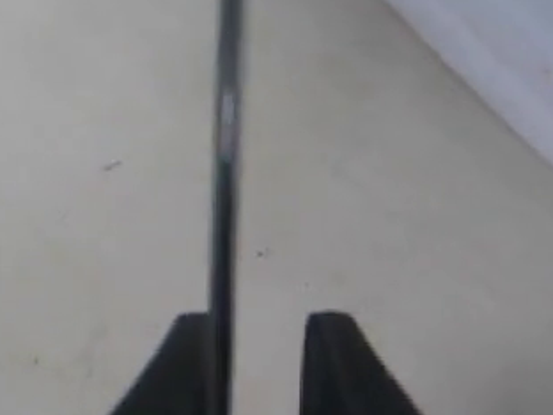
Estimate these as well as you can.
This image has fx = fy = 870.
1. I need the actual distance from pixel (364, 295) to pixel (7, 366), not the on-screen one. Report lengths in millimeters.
87
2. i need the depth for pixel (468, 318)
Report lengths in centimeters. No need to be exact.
18
